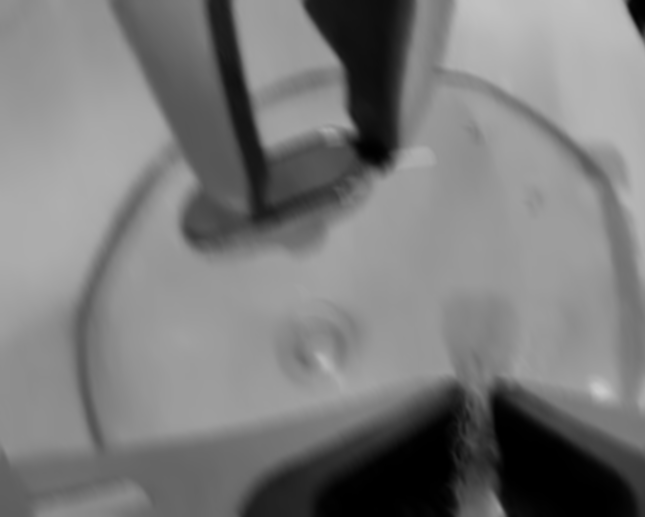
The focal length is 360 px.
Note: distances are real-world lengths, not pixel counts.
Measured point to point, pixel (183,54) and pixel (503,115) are 25.6 cm apart.
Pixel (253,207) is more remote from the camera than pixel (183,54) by 3.3 cm.
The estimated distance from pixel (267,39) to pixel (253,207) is 21.1 cm.
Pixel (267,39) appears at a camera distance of 26.8 cm.
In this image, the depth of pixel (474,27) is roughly 26.6 cm.
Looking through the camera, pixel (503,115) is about 25.7 cm away.
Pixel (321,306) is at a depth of 28.5 cm.
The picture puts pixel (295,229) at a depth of 13.6 cm.
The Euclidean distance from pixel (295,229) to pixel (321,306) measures 15.7 cm.
